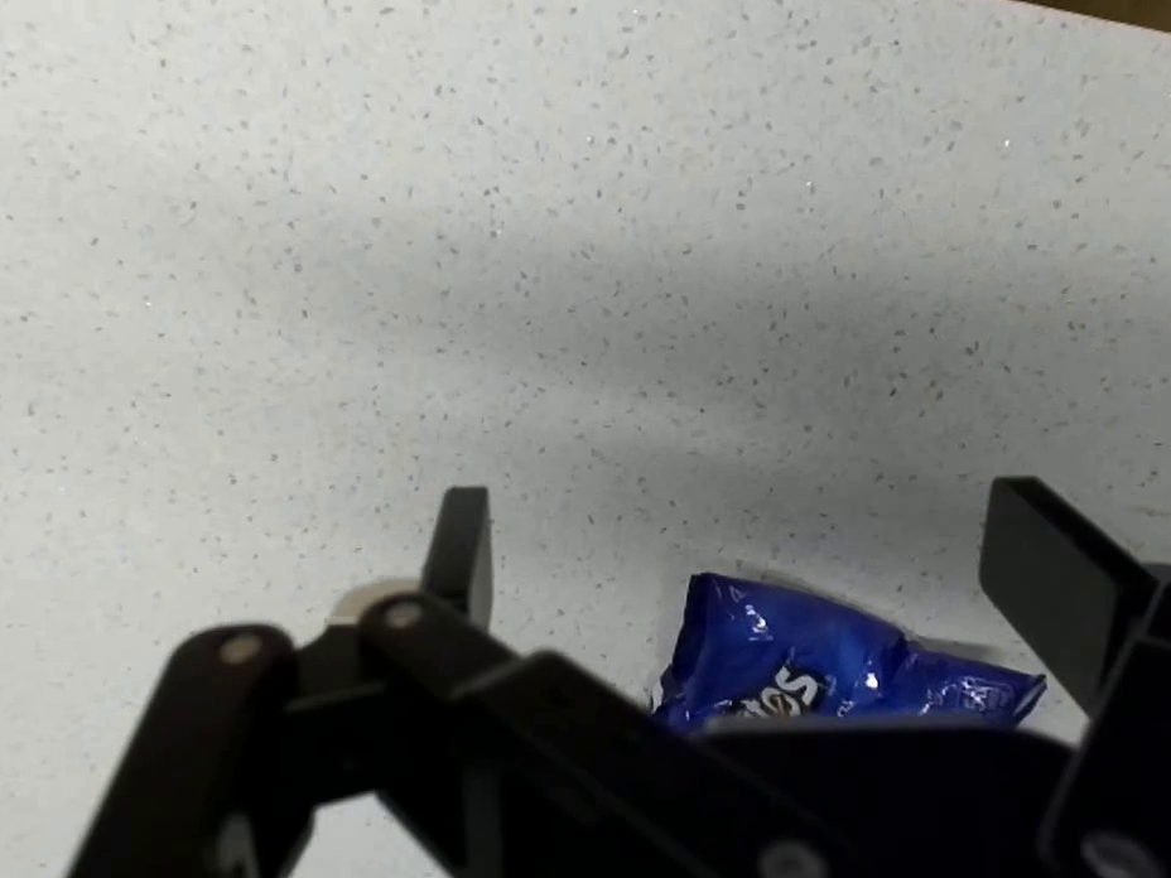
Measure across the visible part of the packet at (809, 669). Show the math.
Real size ≈ 14.0 cm
Edge pixels: (674, 647), (1034, 707)
Apparent size = √((1034 − 674)² + (707 − 647)²) = 365 px
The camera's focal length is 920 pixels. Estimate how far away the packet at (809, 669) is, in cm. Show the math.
Distance from the camera = focal length × real size ÷ apparent size = 920 × 14.0 ÷ 365 = 35.3 cm
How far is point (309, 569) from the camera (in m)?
0.378
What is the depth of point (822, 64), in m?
0.300
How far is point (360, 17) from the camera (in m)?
0.301
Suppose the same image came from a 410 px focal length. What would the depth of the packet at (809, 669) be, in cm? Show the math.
Distance from the camera = focal length × real size ÷ apparent size = 410 × 14.0 ÷ 365 = 15.7 cm
